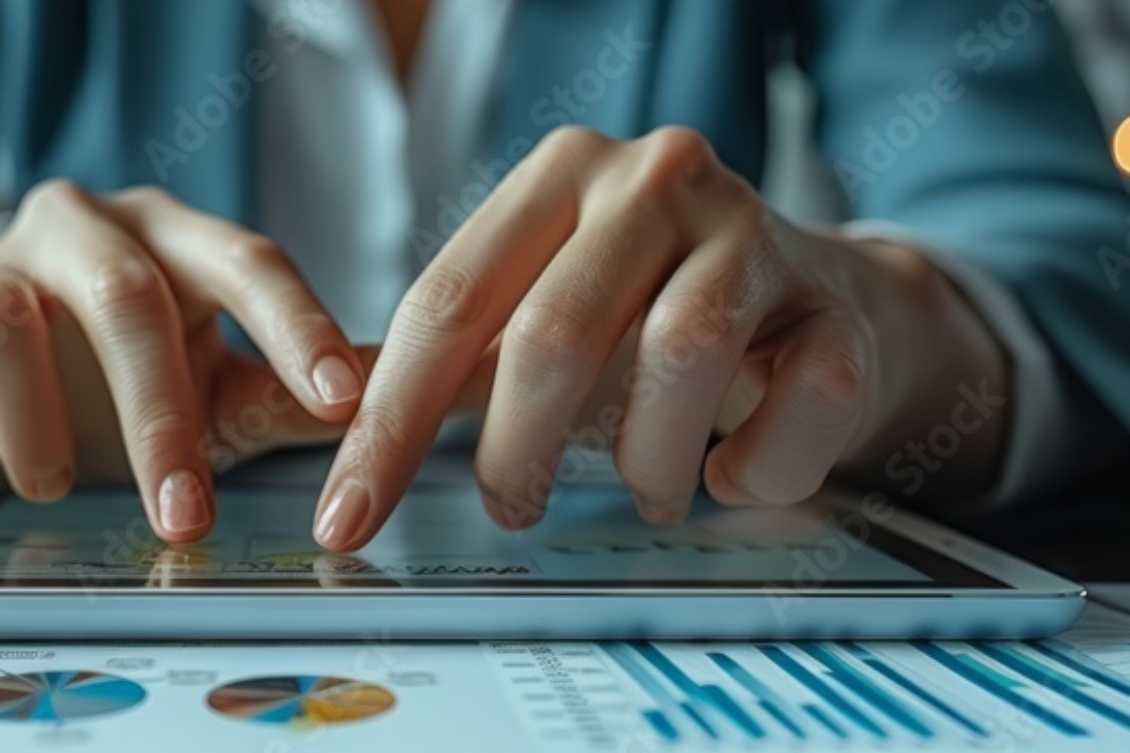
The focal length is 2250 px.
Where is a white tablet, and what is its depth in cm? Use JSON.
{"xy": [421, 575], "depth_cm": 40.1}
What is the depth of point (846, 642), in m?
0.39
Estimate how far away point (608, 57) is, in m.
0.69
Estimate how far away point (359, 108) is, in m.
0.71
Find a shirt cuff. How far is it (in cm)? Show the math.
Position in the image: (1031, 378)
Edge pixels: (894, 225), (1064, 484)
Size in pixels = sqrt((1064 - 894)**2 + (484 - 225)**2) = 310 px
True size ~ 7.0 cm
Distance = focal length * true size / size in pixels = 2250 * 7.0 / 310 = 50.8 cm
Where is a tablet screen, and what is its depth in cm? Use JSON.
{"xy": [413, 546], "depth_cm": 43.3}
